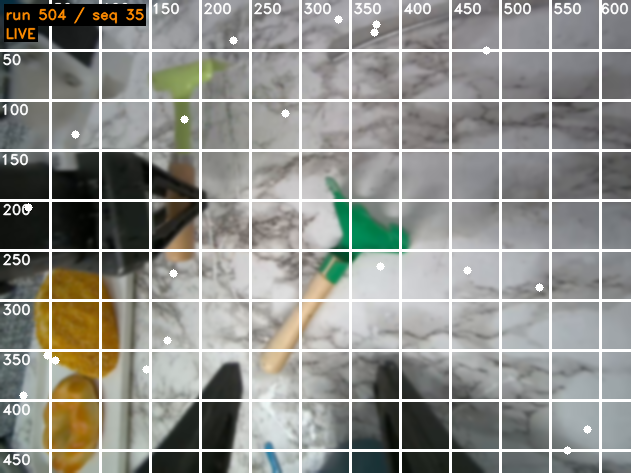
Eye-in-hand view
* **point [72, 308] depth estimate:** 12.5 inches.
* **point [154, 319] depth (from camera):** 12.8 inches.
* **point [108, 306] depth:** 13.5 inches.
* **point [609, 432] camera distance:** 6.1 inches.
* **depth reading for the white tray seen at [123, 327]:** 13.0 inches.
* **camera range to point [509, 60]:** 7.5 inches.
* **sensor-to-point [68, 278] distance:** 13.2 inches.
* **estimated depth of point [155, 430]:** 12.0 inches.
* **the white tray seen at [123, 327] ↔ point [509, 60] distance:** 18.3 inches.
